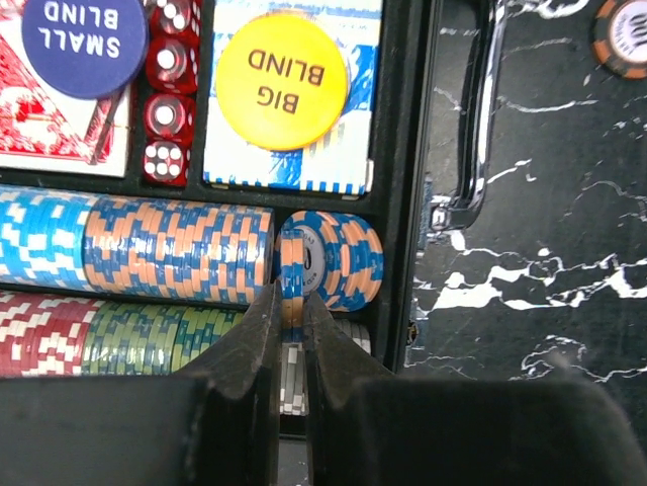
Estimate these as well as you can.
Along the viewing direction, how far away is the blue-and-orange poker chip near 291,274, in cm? About 13.3 centimetres
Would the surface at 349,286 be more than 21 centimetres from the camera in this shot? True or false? False
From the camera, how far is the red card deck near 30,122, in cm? About 17.0 centimetres
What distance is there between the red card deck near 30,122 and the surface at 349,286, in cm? About 14.4 centimetres
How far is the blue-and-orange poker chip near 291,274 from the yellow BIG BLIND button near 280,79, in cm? About 7.5 centimetres
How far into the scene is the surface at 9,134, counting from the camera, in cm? About 17.0 centimetres
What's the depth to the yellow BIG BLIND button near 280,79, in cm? About 16.0 centimetres
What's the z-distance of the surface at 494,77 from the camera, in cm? About 19.4 centimetres
